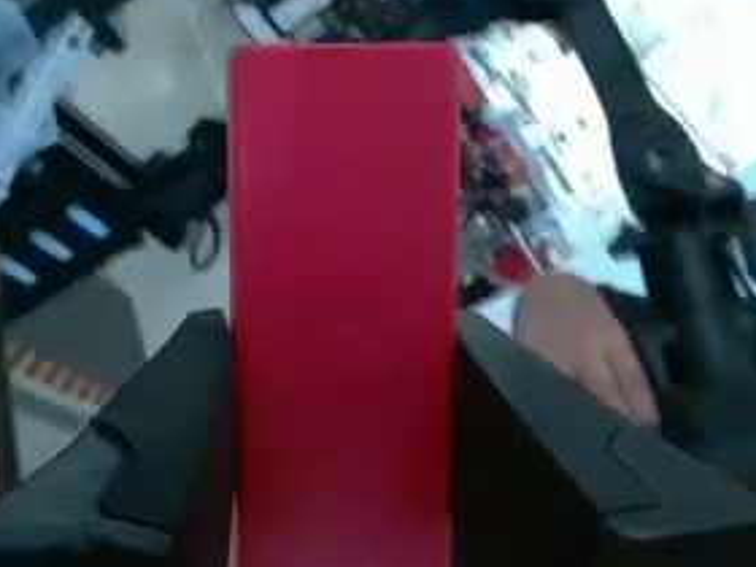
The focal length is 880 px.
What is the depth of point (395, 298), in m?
0.092
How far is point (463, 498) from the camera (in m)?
0.095
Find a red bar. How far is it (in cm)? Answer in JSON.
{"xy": [344, 120], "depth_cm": 9.0}
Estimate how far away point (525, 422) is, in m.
0.079
